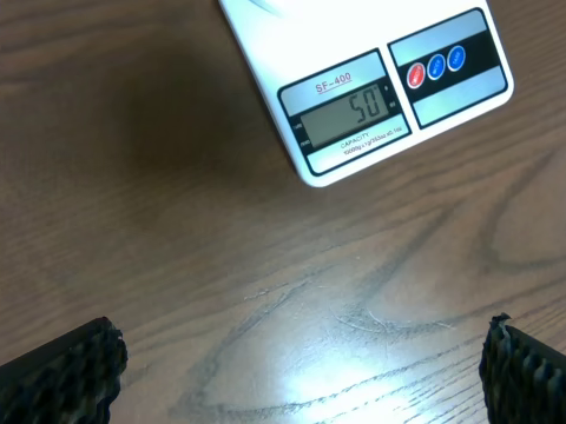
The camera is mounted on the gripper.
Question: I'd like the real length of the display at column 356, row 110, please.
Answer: About 5.0 centimeters

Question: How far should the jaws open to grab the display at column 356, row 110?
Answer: About 2.1 centimeters

